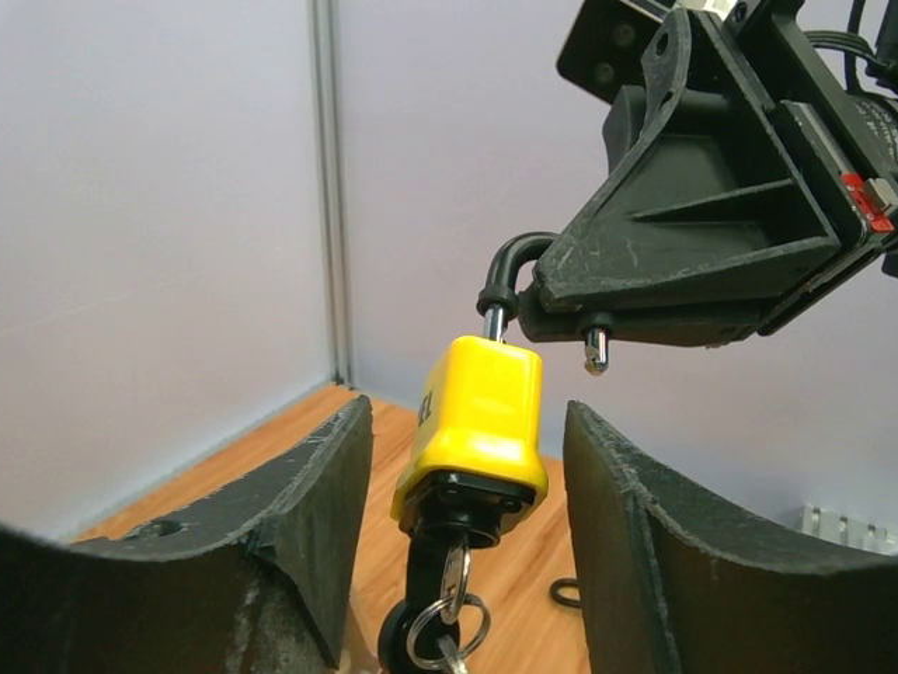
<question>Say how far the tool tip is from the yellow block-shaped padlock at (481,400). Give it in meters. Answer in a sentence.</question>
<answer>The yellow block-shaped padlock at (481,400) lies roughly 0.020 meters from the fingertips.</answer>
